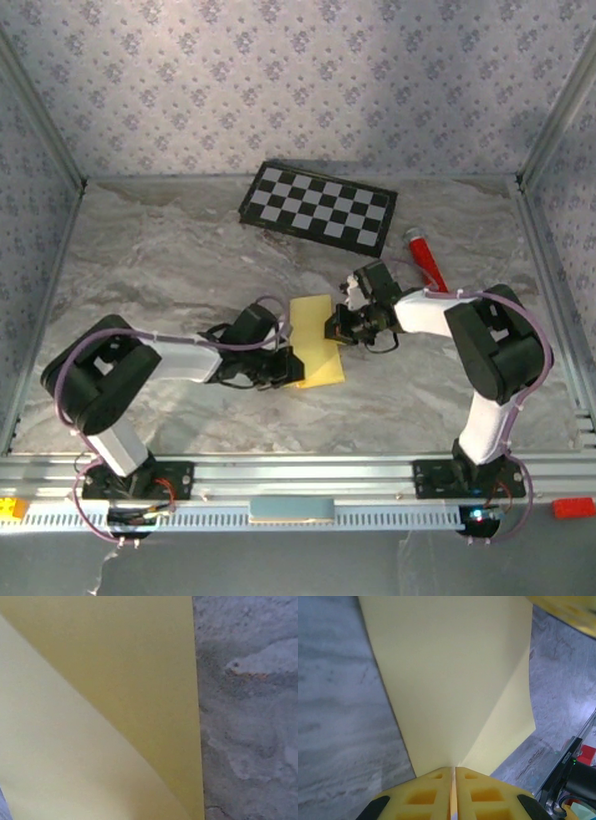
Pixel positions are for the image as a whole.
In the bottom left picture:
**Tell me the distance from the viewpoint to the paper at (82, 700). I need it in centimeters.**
Around 9.1 cm.

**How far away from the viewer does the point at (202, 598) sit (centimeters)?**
6.5 cm from the camera.

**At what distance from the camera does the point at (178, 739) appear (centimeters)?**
I'd estimate 7.4 cm.

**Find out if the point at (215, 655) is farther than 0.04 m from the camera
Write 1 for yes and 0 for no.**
1

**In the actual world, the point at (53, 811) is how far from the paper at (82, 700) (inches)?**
The distance is about 2.0 in.

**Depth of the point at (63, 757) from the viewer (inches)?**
4.1 in or so.

